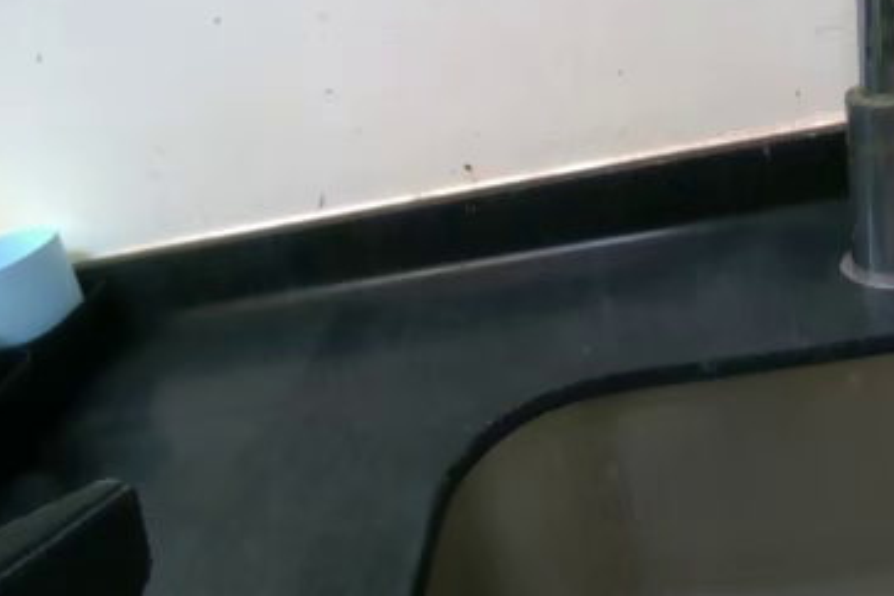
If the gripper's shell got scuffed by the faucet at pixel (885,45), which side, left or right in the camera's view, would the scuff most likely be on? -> right
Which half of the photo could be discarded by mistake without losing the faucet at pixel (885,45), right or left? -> left
